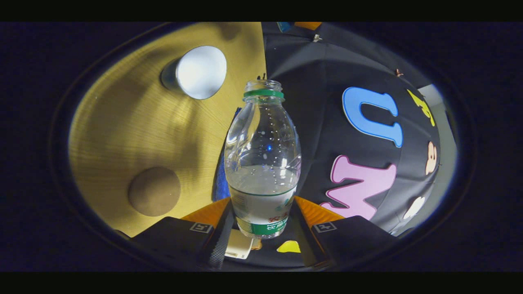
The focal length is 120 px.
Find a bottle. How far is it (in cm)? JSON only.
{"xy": [262, 142], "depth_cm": 8.8}
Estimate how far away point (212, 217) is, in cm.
9.0
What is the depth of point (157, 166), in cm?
10.0
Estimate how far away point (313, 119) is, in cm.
43.6
